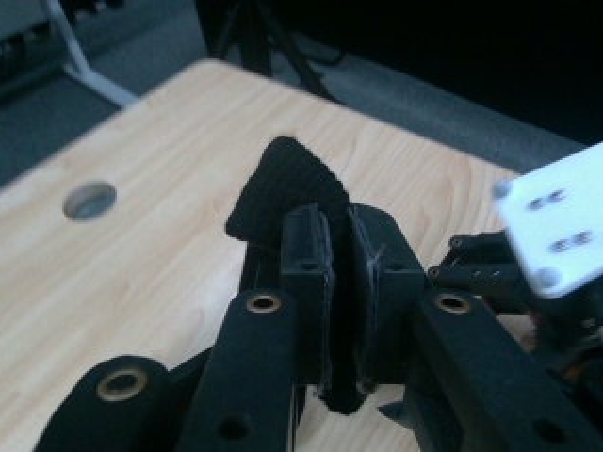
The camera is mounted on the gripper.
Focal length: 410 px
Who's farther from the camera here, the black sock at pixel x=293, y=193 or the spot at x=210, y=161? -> the spot at x=210, y=161
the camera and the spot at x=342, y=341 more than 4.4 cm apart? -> yes
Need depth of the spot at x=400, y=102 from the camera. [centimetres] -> 139.5 cm
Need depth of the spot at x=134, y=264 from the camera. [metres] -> 0.338 m
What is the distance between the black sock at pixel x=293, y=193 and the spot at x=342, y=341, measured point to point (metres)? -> 0.041 m
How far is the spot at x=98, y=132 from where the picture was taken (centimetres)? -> 45.2 cm
